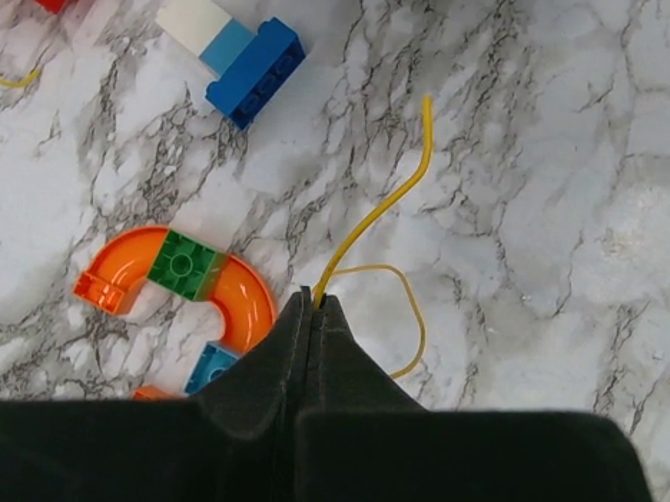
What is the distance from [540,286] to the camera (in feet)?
1.089

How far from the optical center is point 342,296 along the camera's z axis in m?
0.345

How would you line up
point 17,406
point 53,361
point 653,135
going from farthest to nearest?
point 53,361 → point 653,135 → point 17,406

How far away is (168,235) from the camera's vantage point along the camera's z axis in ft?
1.048

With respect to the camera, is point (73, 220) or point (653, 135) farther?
point (73, 220)

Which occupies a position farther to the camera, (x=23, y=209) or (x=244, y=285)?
(x=23, y=209)

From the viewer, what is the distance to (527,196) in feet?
1.104

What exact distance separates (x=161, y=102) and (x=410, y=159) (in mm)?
167

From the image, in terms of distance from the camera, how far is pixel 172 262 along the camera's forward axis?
12.51 inches

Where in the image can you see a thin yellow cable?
(382, 206)

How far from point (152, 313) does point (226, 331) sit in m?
0.055

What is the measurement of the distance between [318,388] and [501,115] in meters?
0.295

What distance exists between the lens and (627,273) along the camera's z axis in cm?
32.7

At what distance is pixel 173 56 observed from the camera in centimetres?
36.8

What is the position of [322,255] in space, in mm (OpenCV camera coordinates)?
(-7, 3, 348)

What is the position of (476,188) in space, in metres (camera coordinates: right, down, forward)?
(0.086, -0.038, 0.340)

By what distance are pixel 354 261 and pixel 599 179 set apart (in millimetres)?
155

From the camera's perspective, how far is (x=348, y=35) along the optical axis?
35.6 cm
